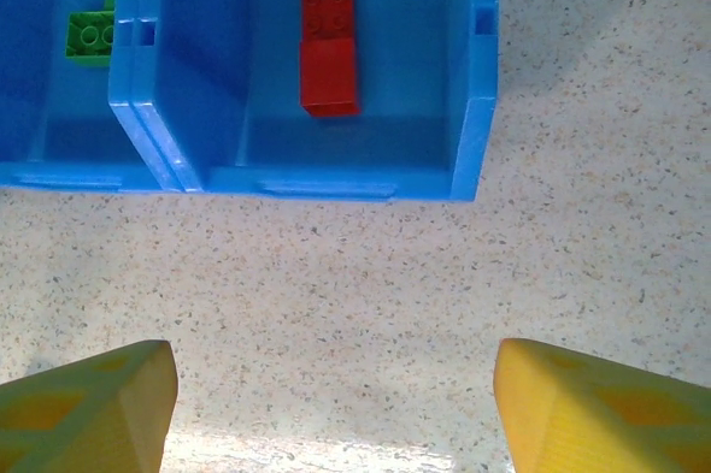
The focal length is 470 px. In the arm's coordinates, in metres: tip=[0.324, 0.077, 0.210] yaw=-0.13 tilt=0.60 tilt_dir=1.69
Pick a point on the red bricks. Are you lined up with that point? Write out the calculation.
Red bricks: pixel (328, 29)
Where the gripper would land if it went straight down: (387, 282)
Offset right in the image ≈ -0.029 m
Offset up in the image ≈ 0.151 m
Image right, in the arm's axes = (cos(yaw), sin(yaw)) = (cos(-0.13), sin(-0.13)) = (0.992, -0.130)
Image up, in the arm's axes = (-sin(yaw), cos(yaw)) = (0.130, 0.992)
Move = offset right × image right + offset up × image up = -0.029 × (0.992, -0.130) + 0.151 × (0.130, 0.992) = (-0.009, 0.154) m
New position = tip + move = (0.324, 0.077) + (-0.009, 0.154) = (0.315, 0.231) m
Distance to move = √((-0.009)² + 0.154²) = 0.154 m
Lined up (within 0.02 m)? 0.154 ≥ 0.02, so no
